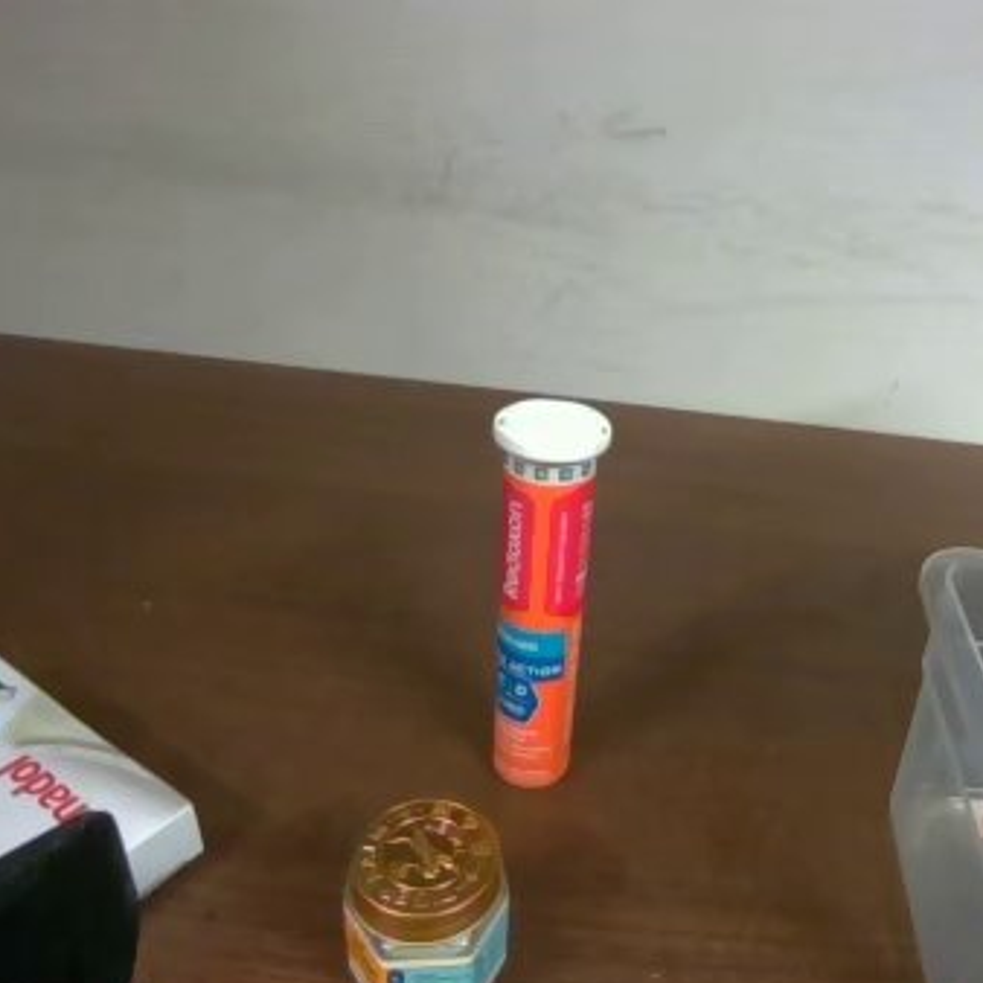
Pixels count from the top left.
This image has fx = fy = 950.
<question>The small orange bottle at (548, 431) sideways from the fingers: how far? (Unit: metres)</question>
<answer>0.015 m to the left to line up with the small orange bottle at (548, 431).</answer>
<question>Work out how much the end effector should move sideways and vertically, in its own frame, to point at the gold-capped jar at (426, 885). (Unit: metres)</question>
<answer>Aligning the claw with the gold-capped jar at (426, 885) in the gripper frame takes 0.043 m to the left and 0.113 m down.</answer>
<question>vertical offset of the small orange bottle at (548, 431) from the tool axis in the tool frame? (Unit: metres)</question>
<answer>The TCP, moving up or down in the gripper's frame to center on the small orange bottle at (548, 431), needs to go 0.025 m down.</answer>
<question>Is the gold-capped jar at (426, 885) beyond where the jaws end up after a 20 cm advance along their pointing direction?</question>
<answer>no</answer>
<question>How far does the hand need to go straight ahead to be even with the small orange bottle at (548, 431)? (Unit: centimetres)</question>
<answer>19.0 cm along the approach axis.</answer>
